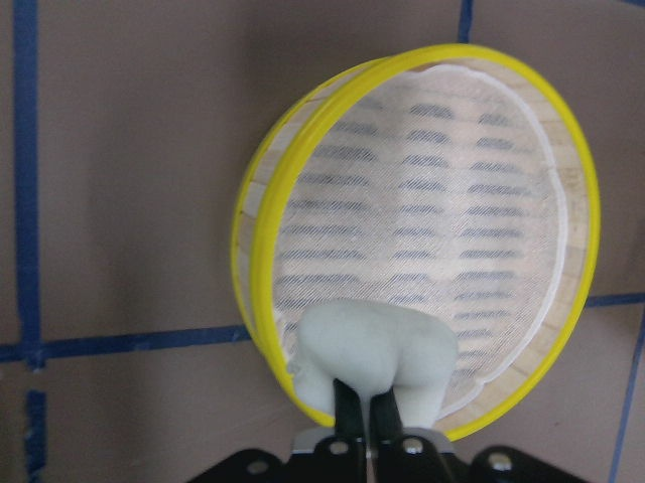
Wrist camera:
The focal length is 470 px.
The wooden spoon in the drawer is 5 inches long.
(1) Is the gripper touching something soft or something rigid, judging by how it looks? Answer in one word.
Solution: Soft
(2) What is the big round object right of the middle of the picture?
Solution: It is a round basket or steamer-like container with a bright rim and a pale liner inside.
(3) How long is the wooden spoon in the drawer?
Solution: 5 inches
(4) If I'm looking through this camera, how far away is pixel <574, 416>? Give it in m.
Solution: 0.421 m
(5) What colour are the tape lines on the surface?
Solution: Dark blue
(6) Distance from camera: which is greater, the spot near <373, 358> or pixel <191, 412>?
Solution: Pixel <191, 412>
